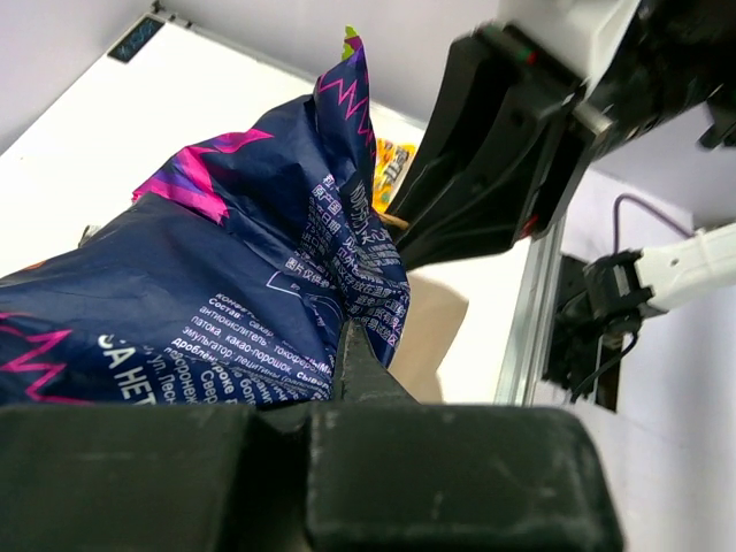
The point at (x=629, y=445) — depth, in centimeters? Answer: 58.0cm.
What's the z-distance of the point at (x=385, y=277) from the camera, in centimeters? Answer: 15.2cm.
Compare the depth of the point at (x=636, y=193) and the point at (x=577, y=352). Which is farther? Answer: The point at (x=636, y=193).
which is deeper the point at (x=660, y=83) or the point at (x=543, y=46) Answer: The point at (x=660, y=83).
